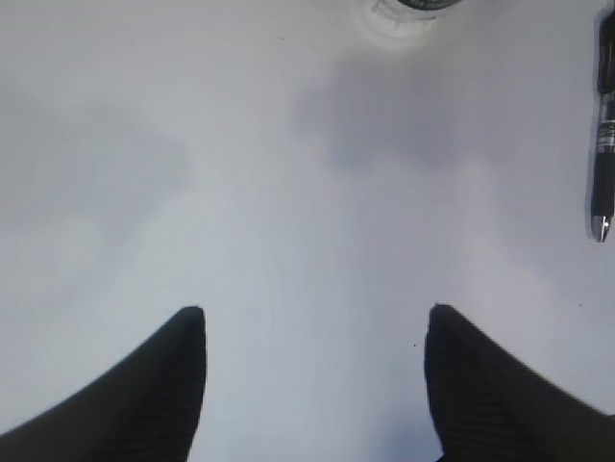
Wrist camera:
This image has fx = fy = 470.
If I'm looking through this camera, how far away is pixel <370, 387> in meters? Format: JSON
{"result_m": 0.288}

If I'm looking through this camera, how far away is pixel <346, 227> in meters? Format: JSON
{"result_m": 0.283}

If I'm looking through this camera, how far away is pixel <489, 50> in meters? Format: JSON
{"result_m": 0.285}

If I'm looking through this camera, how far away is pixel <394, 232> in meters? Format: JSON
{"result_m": 0.285}

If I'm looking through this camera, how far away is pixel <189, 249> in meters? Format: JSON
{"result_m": 0.276}

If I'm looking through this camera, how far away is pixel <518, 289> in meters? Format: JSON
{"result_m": 0.293}

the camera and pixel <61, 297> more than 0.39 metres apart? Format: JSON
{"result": false}

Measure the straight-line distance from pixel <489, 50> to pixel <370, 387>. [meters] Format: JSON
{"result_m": 0.215}

